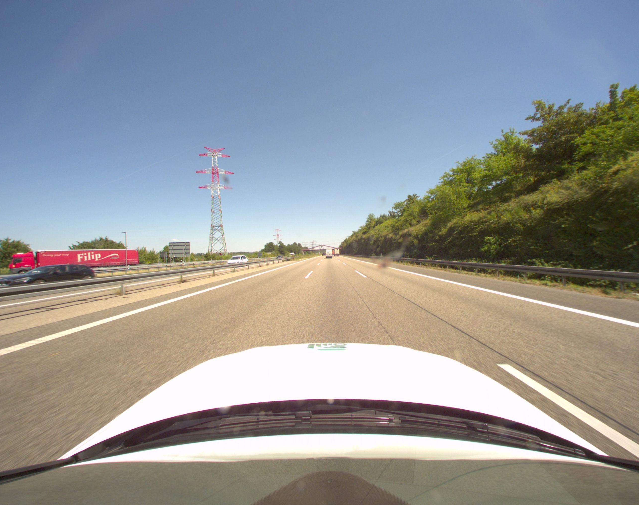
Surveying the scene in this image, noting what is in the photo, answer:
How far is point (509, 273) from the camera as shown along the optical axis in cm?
1500

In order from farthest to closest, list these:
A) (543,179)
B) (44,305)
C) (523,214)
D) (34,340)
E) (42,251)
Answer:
1. (42,251)
2. (543,179)
3. (523,214)
4. (44,305)
5. (34,340)

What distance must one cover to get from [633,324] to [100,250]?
64986 mm

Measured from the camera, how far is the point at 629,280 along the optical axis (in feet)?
24.9

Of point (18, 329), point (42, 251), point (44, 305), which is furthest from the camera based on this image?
point (42, 251)

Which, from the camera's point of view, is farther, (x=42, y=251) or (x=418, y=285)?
(x=42, y=251)

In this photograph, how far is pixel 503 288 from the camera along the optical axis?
31.9ft

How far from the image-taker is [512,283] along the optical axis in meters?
11.2

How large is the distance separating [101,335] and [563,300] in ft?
38.9

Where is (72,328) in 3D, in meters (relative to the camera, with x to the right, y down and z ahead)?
(-5.19, 1.57, 5.25)

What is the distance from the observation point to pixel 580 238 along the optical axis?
12.1m

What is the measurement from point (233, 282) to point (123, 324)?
8010 millimetres

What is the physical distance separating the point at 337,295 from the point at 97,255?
57960 mm

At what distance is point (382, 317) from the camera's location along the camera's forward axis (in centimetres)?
565

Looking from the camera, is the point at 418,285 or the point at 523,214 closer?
the point at 418,285

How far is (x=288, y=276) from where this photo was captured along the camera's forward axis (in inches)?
657

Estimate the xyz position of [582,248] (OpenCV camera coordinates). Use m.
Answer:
(12.74, -0.19, 11.52)

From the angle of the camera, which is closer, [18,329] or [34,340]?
[34,340]

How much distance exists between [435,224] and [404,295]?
2594 centimetres

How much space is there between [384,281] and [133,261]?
189ft

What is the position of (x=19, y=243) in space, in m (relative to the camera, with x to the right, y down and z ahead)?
(-65.89, -1.96, 54.95)

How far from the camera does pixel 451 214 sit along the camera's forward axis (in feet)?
91.8

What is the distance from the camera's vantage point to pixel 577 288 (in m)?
8.93
